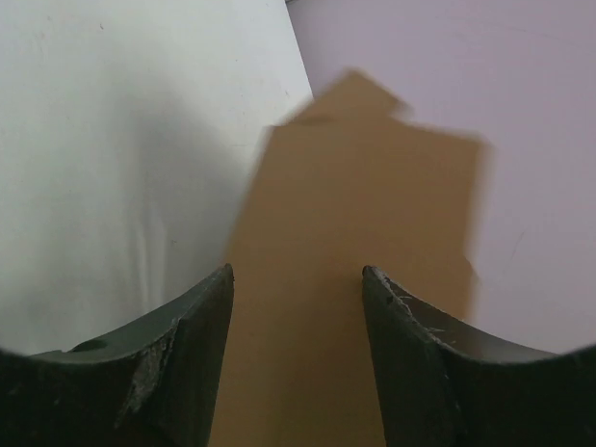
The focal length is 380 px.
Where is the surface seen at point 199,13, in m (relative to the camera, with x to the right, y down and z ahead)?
(-0.088, -0.187, 0.336)

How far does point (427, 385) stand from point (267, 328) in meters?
0.093

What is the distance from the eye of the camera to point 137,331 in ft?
0.271

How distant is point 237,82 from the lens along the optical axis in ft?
1.247

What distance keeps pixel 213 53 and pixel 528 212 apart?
0.639m

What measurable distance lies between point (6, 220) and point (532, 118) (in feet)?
2.528

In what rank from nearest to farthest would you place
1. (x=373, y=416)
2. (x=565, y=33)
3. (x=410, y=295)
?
(x=410, y=295) < (x=373, y=416) < (x=565, y=33)

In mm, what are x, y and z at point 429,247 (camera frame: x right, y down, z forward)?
(58, 10, 165)

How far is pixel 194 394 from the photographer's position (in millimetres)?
95

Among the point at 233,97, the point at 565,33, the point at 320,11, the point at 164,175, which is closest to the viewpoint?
the point at 164,175

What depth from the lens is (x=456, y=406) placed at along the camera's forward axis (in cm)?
6.0

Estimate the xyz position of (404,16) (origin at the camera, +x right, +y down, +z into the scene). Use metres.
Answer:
(0.197, -0.381, 0.691)

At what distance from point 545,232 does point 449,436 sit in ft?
2.528

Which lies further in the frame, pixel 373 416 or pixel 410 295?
pixel 373 416

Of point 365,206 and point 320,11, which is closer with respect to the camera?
point 365,206

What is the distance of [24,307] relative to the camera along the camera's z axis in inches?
5.47

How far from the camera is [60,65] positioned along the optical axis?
183 mm

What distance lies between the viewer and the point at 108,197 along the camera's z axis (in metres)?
0.190

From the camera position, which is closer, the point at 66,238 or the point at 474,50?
the point at 66,238

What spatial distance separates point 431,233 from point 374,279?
2.27 inches

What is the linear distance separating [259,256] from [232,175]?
166 millimetres

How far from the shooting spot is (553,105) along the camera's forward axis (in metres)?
0.653

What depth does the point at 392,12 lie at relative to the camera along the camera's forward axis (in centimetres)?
69.5
